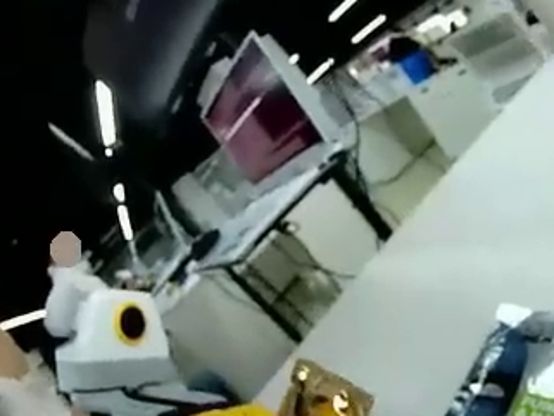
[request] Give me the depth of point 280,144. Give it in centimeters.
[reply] 69
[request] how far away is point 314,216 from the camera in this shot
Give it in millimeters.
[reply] 1891
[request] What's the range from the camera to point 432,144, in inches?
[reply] 137
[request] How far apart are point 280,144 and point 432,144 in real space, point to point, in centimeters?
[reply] 323
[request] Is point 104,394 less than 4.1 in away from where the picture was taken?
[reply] no
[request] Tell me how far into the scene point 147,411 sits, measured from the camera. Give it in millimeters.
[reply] 162
